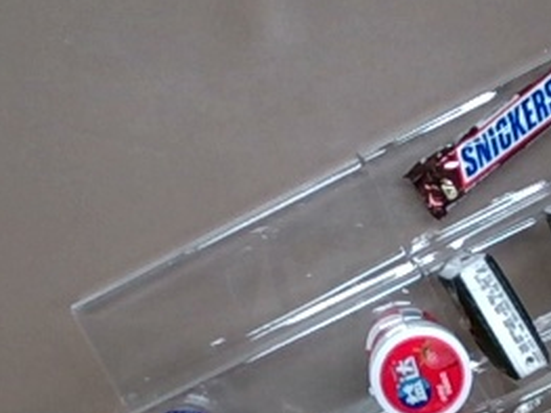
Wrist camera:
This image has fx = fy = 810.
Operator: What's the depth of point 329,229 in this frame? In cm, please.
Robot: 59.0 centimetres.
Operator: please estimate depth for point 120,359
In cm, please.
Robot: 60.3 centimetres.
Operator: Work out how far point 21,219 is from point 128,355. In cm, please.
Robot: 12.6 centimetres.
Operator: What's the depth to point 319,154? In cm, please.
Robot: 59.1 centimetres.
